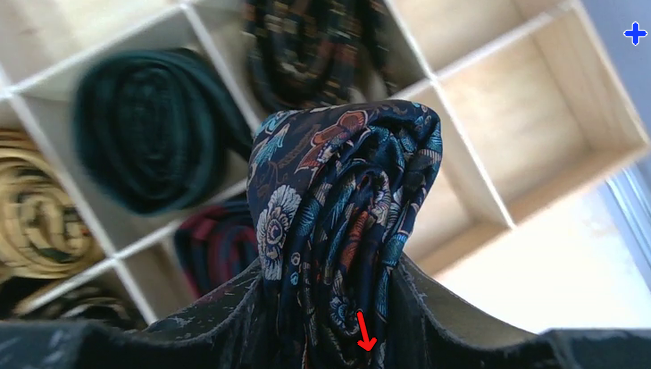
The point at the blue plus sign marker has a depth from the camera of 0.272m.
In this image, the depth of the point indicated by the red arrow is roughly 0.109m.
